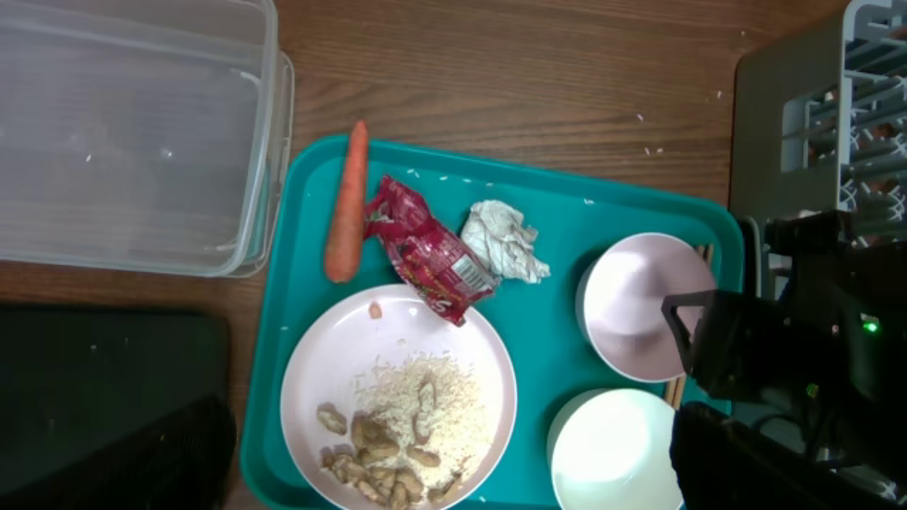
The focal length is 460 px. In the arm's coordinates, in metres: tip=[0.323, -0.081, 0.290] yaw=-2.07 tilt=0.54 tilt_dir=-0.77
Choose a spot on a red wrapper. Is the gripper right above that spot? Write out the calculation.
Red wrapper: at (435, 262)
Where the gripper would land: (395, 318)
Offset right in the picture: about 0.032 m
Offset up in the picture: about 0.046 m
Picture right, in the arm's axes = (cos(yaw), sin(yaw)) = (cos(-2.07), sin(-2.07)) = (-0.479, -0.878)
Picture up, in the arm's axes = (-sin(yaw), cos(yaw)) = (0.878, -0.479)
Move = offset right * picture right + offset up * picture up = 0.032 * (-0.479, -0.878) + 0.046 * (0.878, -0.479) = (0.025, -0.050) m
Goal = tip + move = (0.323, -0.081) + (0.025, -0.050) = (0.348, -0.131) m
Length of the move = sqrt(0.025^2 + (-0.050)^2) = 0.056 m
Lined up (within 0.02 m)? 0.056 >= 0.02, so no
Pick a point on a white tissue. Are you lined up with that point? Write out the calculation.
White tissue: at (496, 235)
Where the gripper would land: (395, 318)
Offset right in the picture: about 0.077 m
Offset up in the picture: about 0.067 m
Picture right, in the arm's axes = (cos(yaw), sin(yaw)) = (cos(-2.07), sin(-2.07)) = (-0.479, -0.878)
Picture up, in the arm's axes = (-sin(yaw), cos(yaw)) = (0.878, -0.479)
Move = offset right * picture right + offset up * picture up = 0.077 * (-0.479, -0.878) + 0.067 * (0.878, -0.479) = (0.022, -0.100) m
Goal = tip + move = (0.323, -0.081) + (0.022, -0.100) = (0.345, -0.181) m
Length of the move = sqrt(0.022^2 + (-0.100)^2) = 0.102 m
Lined up (within 0.02 m)? 0.102 >= 0.02, so no
